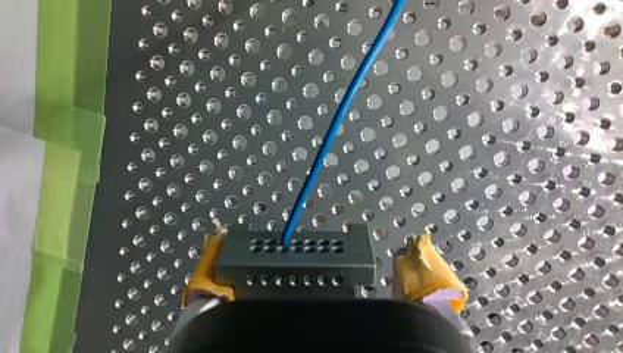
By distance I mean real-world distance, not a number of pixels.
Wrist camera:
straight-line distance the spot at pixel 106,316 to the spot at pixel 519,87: 31.5 centimeters
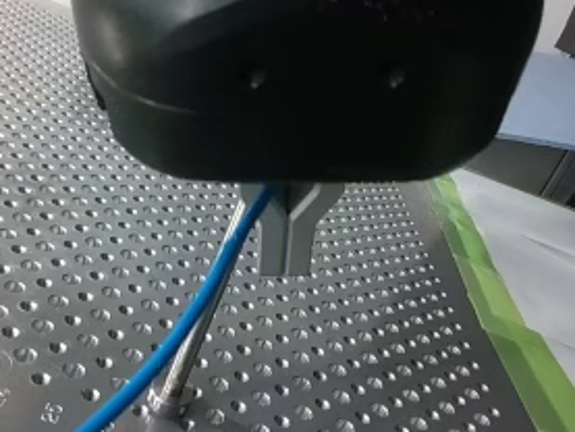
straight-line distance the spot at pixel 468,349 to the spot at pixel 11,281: 26.7 centimeters
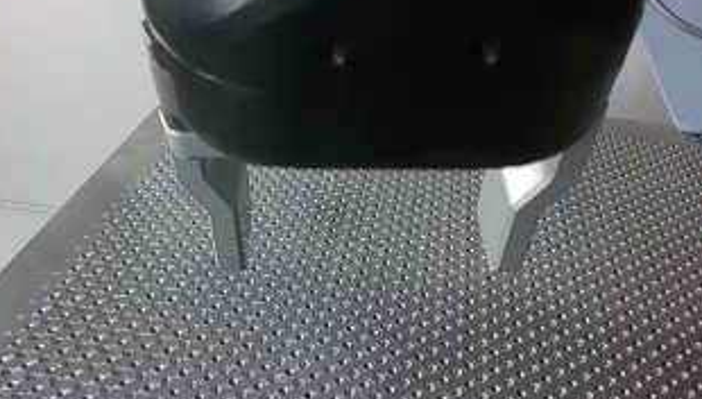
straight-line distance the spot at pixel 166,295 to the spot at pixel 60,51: 121.8 centimeters
